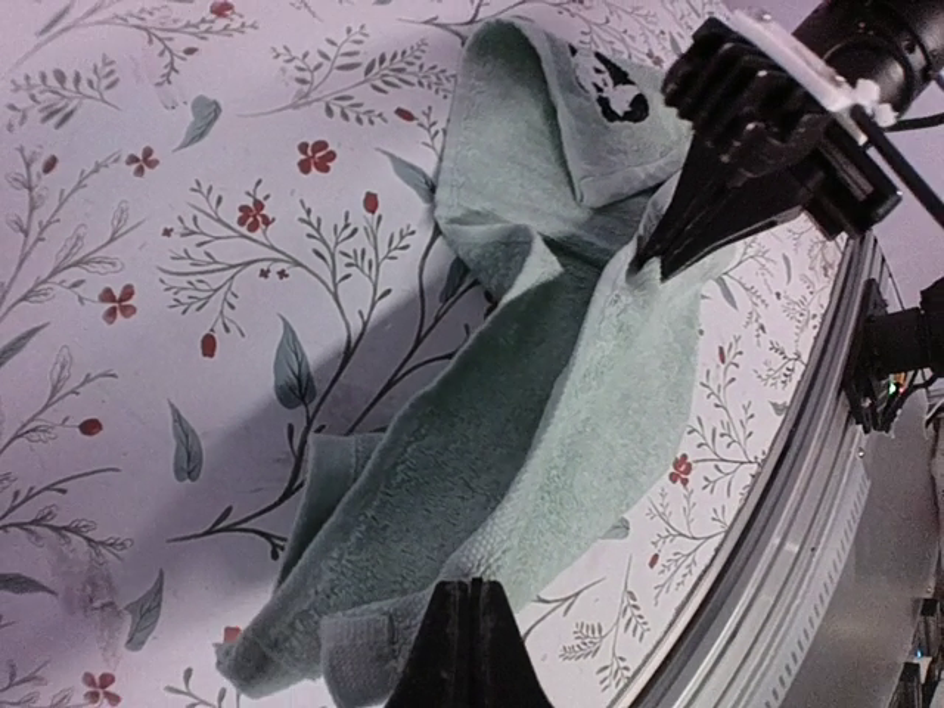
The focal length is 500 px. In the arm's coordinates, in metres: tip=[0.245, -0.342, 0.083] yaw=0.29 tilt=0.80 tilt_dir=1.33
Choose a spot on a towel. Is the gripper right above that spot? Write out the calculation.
Towel: at (565, 140)
Going straight down, the gripper lands at: (384, 555)
Error right in the picture ≈ 0.089 m
Error up in the picture ≈ 0.179 m
Picture right, in the arm's axes = (cos(yaw), sin(yaw)) = (cos(0.29), sin(0.29)) = (0.958, 0.286)
Picture up, in the arm's axes = (-sin(yaw), cos(yaw)) = (-0.286, 0.958)
Move = error right * picture right + error up * picture up = 0.089 * (0.958, 0.286) + 0.179 * (-0.286, 0.958) = (0.034, 0.197) m
New position = tip + move = (0.245, -0.342) + (0.034, 0.197) = (0.279, -0.145) m
Length of the move = sqrt(0.034^2 + 0.197^2) = 0.200 m
Lined up (within 0.02 m)? 0.200 >= 0.02, so no
